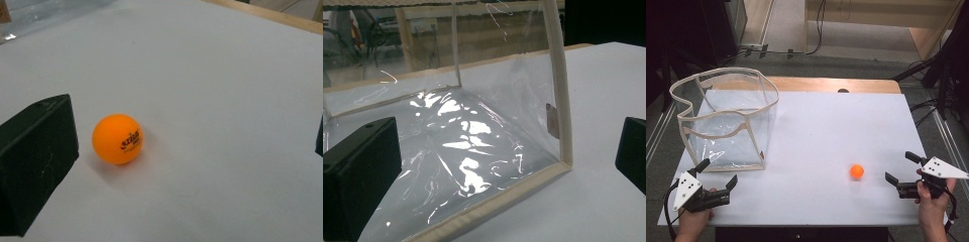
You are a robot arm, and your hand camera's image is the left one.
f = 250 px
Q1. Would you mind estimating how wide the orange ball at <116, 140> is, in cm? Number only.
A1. 4

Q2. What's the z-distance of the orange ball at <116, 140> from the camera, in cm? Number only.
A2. 18

